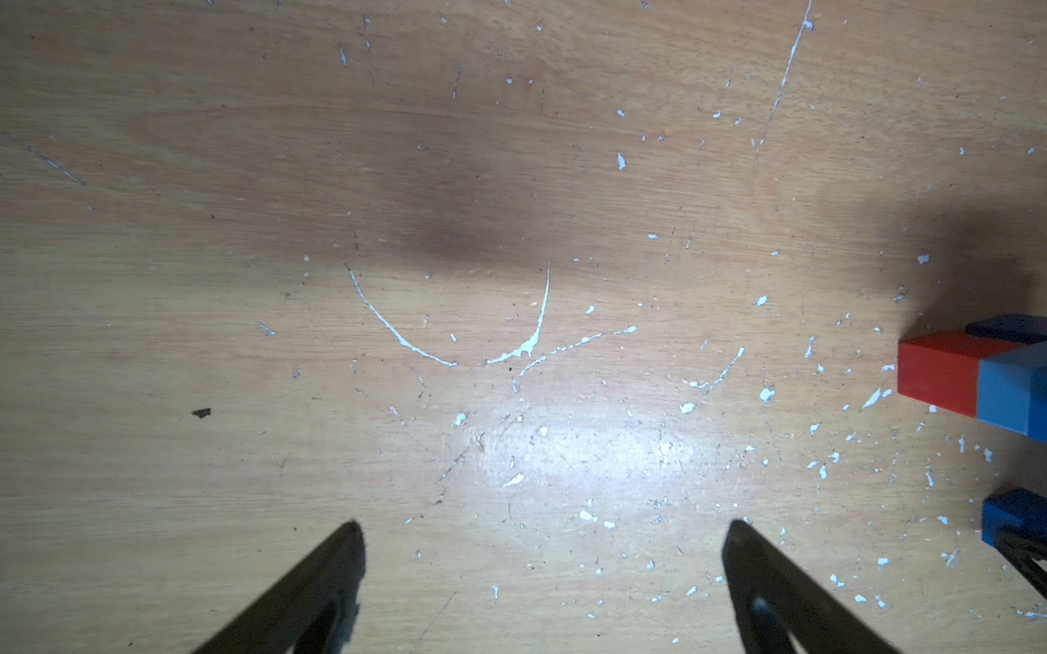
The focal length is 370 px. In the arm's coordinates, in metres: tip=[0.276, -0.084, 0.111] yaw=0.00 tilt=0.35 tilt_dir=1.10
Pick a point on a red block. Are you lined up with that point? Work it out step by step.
Red block: pixel (939, 359)
Spot straight below the gripper: (498, 394)
Gap right in the image ≈ 0.251 m
Gap up in the image ≈ 0.012 m
Image right, in the arm's axes = (cos(yaw), sin(yaw)) = (cos(0.00), sin(0.00)) = (1.000, 0.000)
Image up, in the arm's axes = (-sin(yaw), cos(yaw)) = (0.000, 1.000)
Move = gap right × image right + gap up × image up = 0.251 × (1.000, 0.000) + 0.012 × (0.000, 1.000) = (0.251, 0.012) m
New position = tip + move = (0.276, -0.084) + (0.251, 0.012) = (0.527, -0.072) m
Distance to move = √(0.251² + 0.012²) = 0.251 m
Lined up (within 0.02 m)? 0.251 ≥ 0.02, so no
